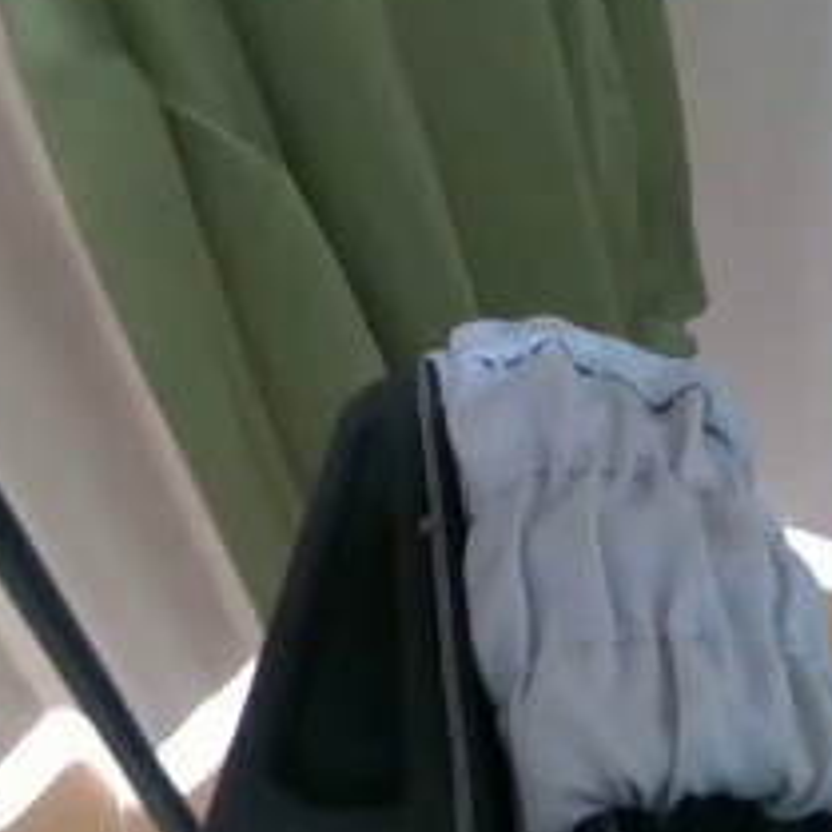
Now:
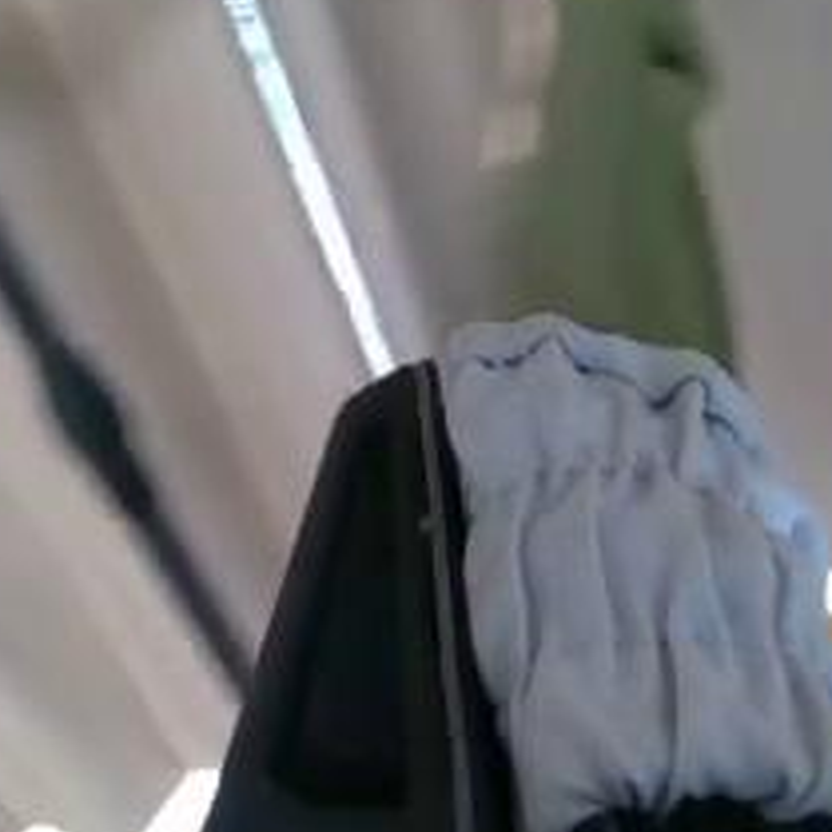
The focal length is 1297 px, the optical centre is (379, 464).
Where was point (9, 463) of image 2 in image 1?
out of view
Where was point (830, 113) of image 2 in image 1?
out of view
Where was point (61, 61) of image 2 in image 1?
out of view
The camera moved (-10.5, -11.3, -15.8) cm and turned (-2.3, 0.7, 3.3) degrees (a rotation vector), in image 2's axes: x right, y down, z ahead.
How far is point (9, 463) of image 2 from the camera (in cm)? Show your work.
Same point in image 1: out of view, so can't triangulate
Depth by eye ≈ 87.6 cm
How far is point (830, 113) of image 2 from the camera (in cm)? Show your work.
Same point in image 1: out of view, so can't triangulate
Depth by eye ≈ 85.3 cm
